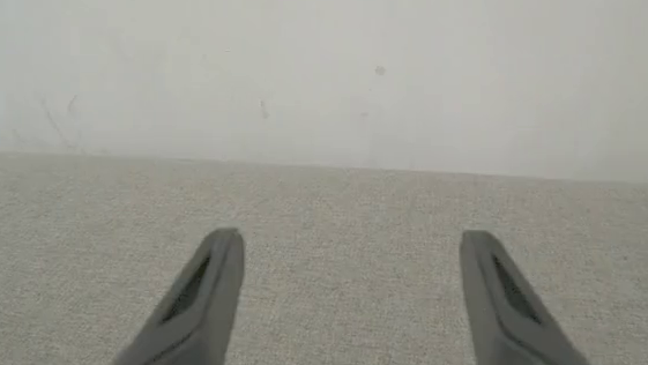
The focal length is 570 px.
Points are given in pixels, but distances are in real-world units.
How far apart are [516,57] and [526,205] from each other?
0.182m

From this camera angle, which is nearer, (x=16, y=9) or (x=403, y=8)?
(x=403, y=8)

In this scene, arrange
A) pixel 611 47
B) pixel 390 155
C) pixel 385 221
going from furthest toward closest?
pixel 390 155
pixel 611 47
pixel 385 221

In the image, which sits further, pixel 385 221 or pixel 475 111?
pixel 475 111

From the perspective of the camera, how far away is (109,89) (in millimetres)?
658

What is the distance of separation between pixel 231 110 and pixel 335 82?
0.125 meters

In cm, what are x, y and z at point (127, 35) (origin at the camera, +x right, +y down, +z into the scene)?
(-20.7, -15.6, 61.2)

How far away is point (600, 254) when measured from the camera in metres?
0.342

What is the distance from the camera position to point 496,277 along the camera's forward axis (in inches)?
3.71

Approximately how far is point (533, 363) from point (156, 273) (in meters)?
0.296

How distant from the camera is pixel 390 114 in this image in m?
0.583

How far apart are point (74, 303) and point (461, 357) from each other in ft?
0.692

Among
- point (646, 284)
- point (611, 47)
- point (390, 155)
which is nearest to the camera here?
point (646, 284)

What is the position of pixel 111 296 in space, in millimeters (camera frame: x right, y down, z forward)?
(-119, 64, 326)

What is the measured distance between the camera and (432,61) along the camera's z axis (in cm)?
54.2

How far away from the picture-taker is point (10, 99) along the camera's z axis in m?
0.705

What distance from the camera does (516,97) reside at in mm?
540

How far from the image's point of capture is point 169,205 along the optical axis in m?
0.419

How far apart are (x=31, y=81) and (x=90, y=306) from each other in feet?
1.511

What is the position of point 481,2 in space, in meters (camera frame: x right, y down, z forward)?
(0.141, -0.161, 0.501)

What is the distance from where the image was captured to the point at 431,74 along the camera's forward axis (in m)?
0.549

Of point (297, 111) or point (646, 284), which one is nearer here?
point (646, 284)

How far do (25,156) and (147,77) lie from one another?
16.6 cm
